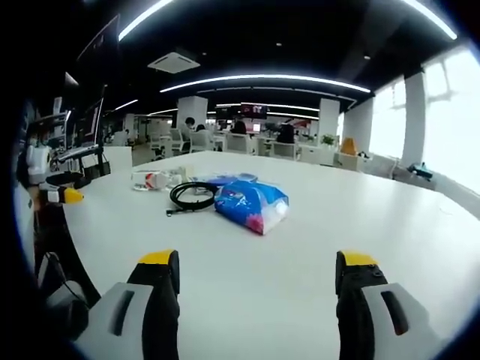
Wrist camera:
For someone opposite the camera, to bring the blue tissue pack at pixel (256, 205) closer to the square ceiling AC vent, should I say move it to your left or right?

Right

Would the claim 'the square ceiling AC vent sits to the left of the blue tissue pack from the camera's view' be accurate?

Yes

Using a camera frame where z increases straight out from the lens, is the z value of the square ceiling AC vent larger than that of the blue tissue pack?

Yes

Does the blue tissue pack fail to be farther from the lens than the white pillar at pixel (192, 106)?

Yes

